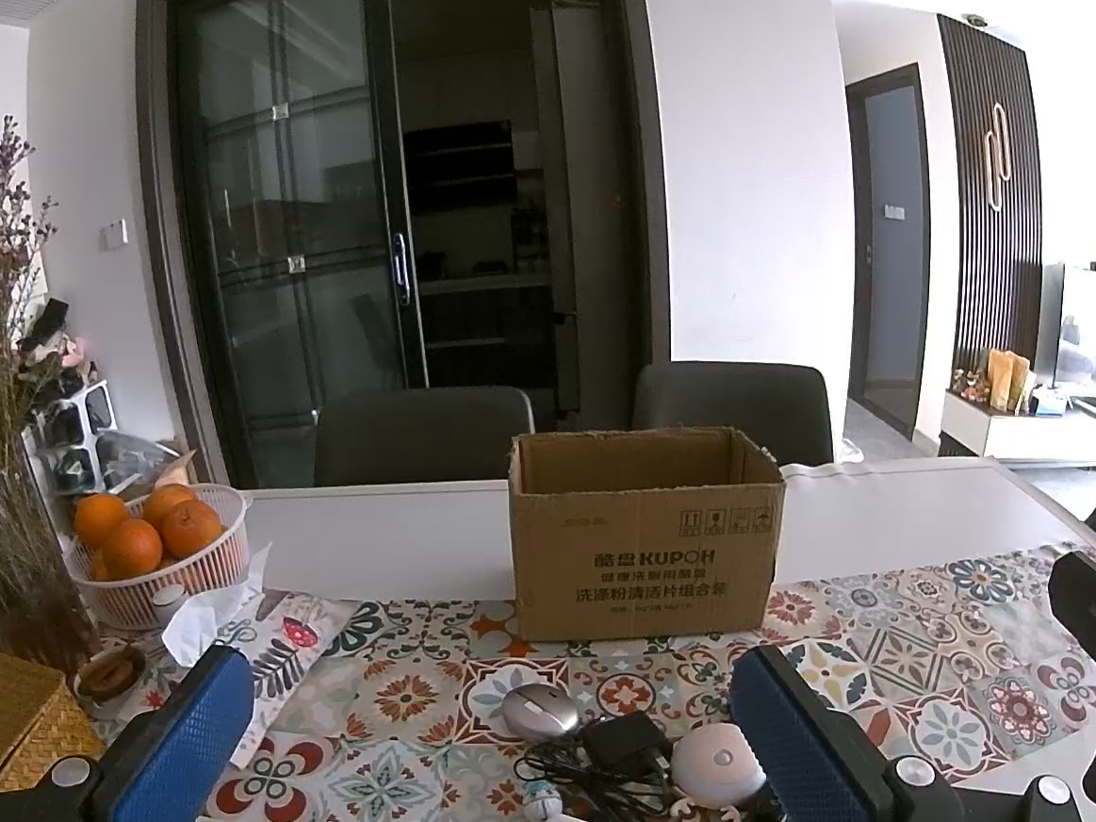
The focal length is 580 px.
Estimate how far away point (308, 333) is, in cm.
173.0
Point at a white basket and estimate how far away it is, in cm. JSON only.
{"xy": [123, 603], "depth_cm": 53.2}
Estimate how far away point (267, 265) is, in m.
1.640
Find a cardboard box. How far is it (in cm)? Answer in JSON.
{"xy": [631, 531], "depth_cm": 45.0}
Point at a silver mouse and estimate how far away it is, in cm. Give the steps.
Pixel: (537, 710)
Opposite edges: (504, 719), (574, 702)
Size in the image = √((574 - 504)² + (719 - 702)²) = 72 px
Real size ≈ 5.4 cm
Depth = focal length · real size / size in the image = 580 · 5.4 / 72 = 43.5 cm
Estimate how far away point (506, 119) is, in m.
2.600
